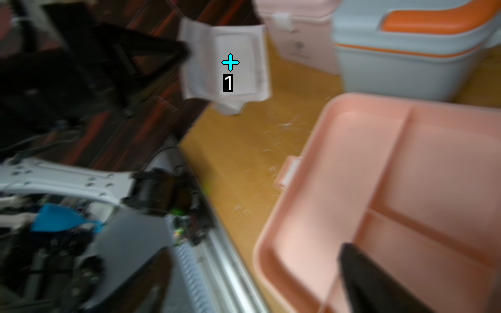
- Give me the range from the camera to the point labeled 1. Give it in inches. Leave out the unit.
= 9
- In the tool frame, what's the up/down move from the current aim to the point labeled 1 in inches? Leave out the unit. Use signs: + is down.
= -3
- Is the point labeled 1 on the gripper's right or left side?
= left
